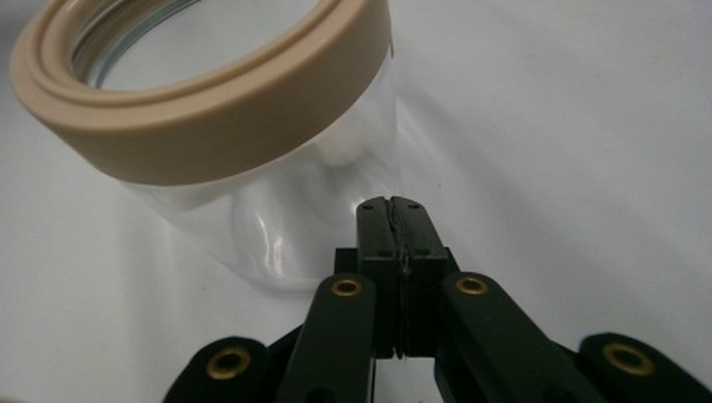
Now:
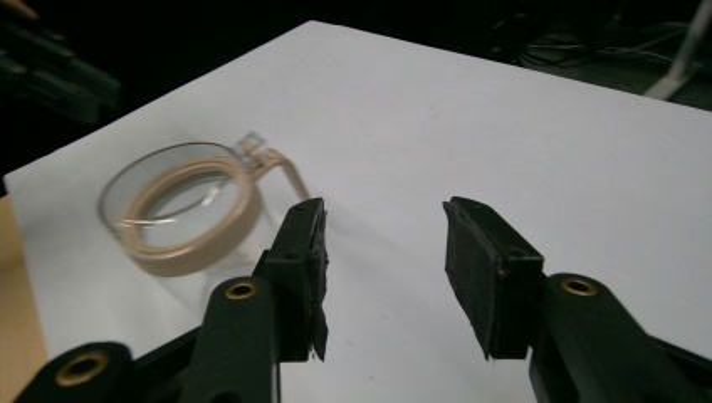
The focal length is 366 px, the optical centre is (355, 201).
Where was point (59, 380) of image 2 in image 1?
on the gripper
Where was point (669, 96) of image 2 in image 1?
out of view
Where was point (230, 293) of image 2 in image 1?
on the gripper
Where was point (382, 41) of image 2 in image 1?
out of view
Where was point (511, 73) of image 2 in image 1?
out of view
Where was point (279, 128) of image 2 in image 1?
out of view
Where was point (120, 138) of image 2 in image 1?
out of view
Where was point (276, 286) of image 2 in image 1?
on the gripper
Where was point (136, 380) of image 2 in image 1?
on the gripper
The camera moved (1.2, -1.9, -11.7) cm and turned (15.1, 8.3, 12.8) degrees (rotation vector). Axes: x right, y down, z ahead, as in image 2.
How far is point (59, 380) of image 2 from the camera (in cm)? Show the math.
Same point in image 1: it moves with the camera, so can't triangulate
Depth by eye ≈ 5.2 cm
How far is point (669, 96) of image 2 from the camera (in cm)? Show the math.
Same point in image 1: out of view, so can't triangulate
Depth by eye ≈ 130.5 cm
